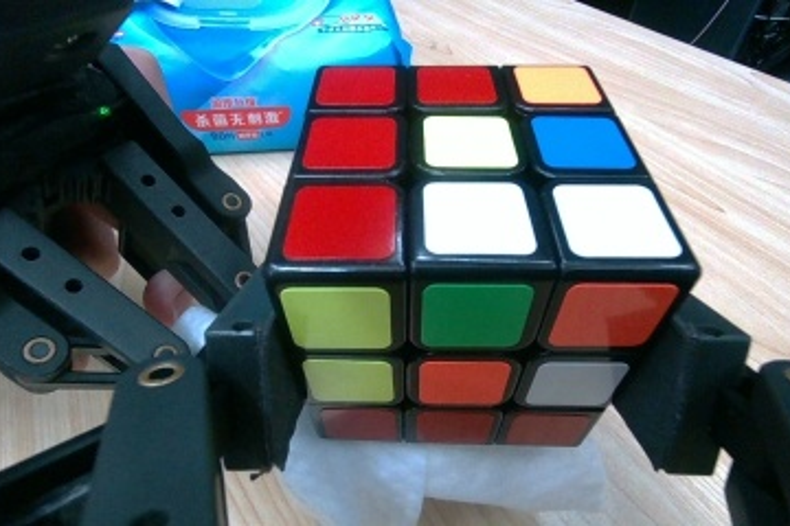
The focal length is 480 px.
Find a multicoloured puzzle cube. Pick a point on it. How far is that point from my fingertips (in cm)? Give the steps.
Where the fingertips would meet: at (440, 290), depth: about 11.2 cm
Multicoloured puzzle cube: at (483, 270), depth: about 5.5 cm
Ahead = object depth - fingertip depth = 5.5 - 11.2 = -5.7 cm
Right of the fingertips: about 0.0 cm
Down from the fingertips: about -0.6 cm
Straight-line distance = sqrt(ahead^2 + right^2 + down^2) = sqrt((-5.7)^2 + 0.0^2 + (-0.6)^2) = 5.7 cm
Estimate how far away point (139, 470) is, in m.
0.04
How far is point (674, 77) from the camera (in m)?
0.38
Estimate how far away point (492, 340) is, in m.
0.06
